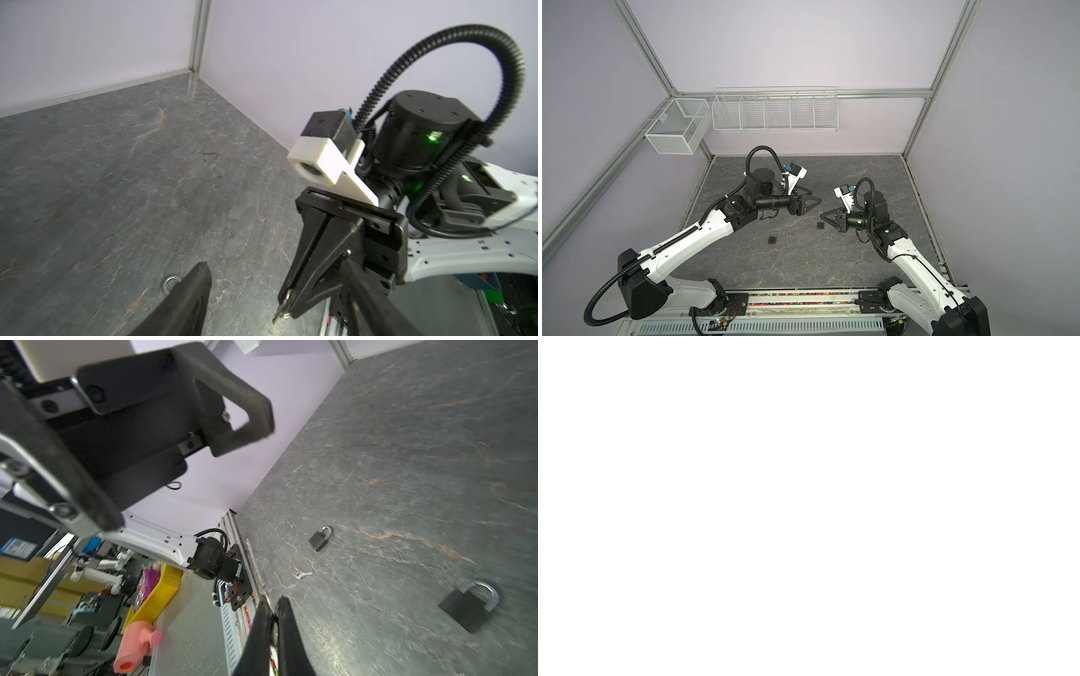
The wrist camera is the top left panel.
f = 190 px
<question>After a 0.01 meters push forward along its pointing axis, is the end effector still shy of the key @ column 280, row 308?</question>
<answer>Yes.</answer>
